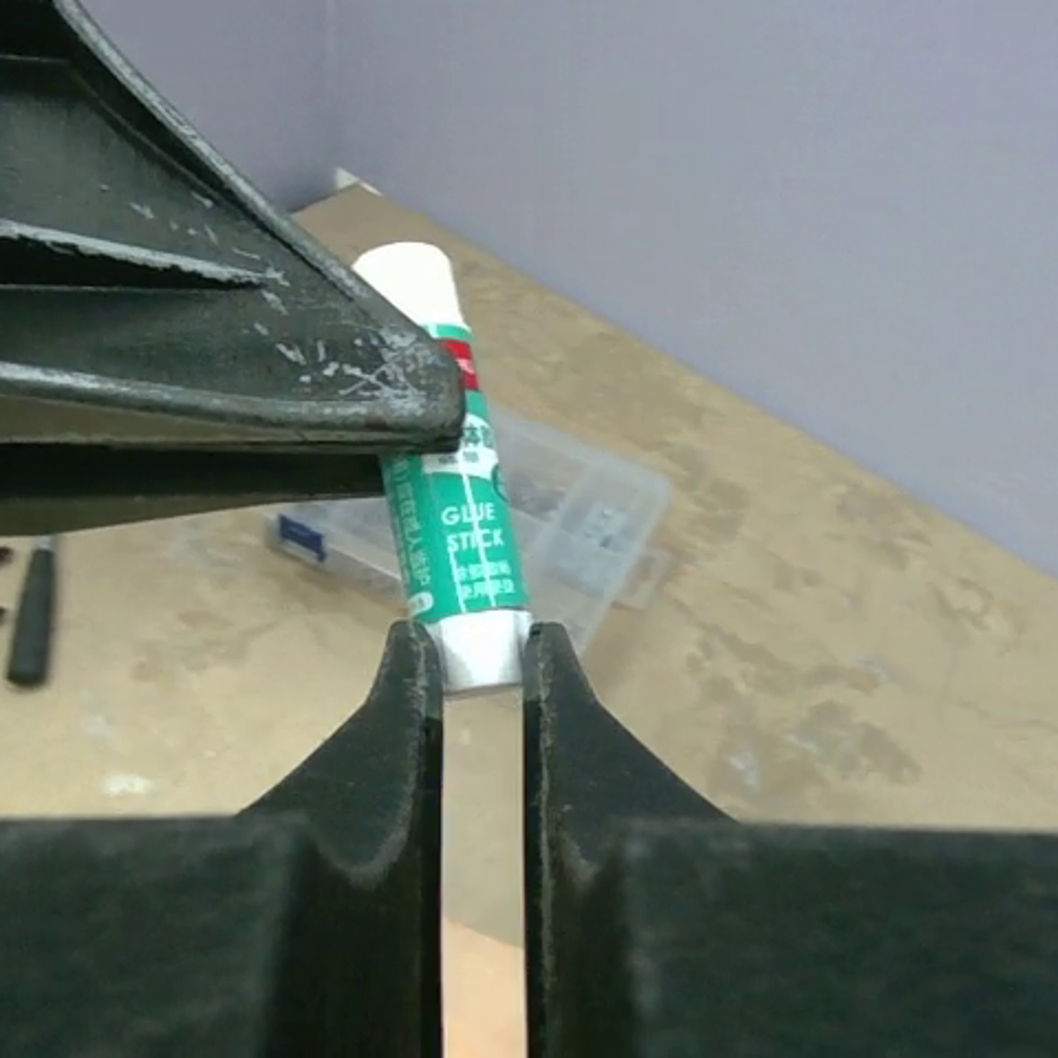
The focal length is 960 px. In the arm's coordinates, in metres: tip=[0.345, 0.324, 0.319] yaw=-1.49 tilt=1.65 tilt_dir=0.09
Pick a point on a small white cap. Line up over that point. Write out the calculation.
Small white cap: at (406, 270)
Going straight down, the gripper lands at: (486, 711)
Offset right in the picture: about -0.017 m
Offset up in the picture: about 0.050 m
Picture right, in the arm's axes = (cos(yaw), sin(yaw)) = (cos(-1.49), sin(-1.49)) = (0.081, -0.997)
Picture up, in the arm's axes = (-sin(yaw), cos(yaw)) = (0.997, 0.081)
Move = offset right * picture right + offset up * picture up = -0.017 * (0.081, -0.997) + 0.050 * (0.997, 0.081) = (0.048, 0.021) m
New position = tip + move = (0.345, 0.324) + (0.048, 0.021) = (0.393, 0.345) m
Length of the move = sqrt(0.048^2 + 0.021^2) = 0.052 m
Lined up to begin with (within 0.02 m)? 0.052 >= 0.02, so no
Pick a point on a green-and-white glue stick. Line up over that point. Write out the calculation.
Green-and-white glue stick: at (457, 552)
Going straight down, the gripper lands at: (486, 711)
Offset right in the picture: about -0.006 m
Offset up in the picture: about 0.014 m
Picture right, in the arm's axes = (cos(yaw), sin(yaw)) = (cos(-1.49), sin(-1.49)) = (0.081, -0.997)
Picture up, in the arm's axes = (-sin(yaw), cos(yaw)) = (0.997, 0.081)
Move = offset right * picture right + offset up * picture up = -0.006 * (0.081, -0.997) + 0.014 * (0.997, 0.081) = (0.013, 0.007) m
New position = tip + move = (0.345, 0.324) + (0.013, 0.007) = (0.358, 0.331) m
Length of the move = sqrt(0.013^2 + 0.007^2) = 0.015 m
Lined up to begin with (within 0.02 m)? 0.015 < 0.02, so yes
